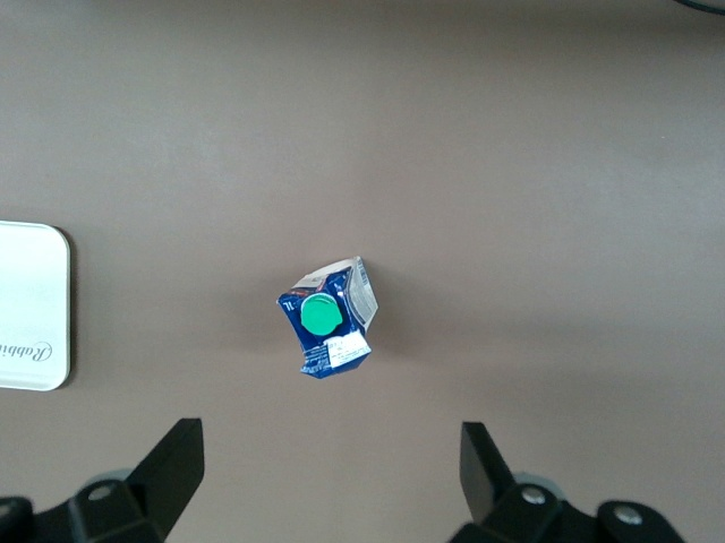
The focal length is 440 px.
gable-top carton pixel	(329, 320)
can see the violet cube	No.
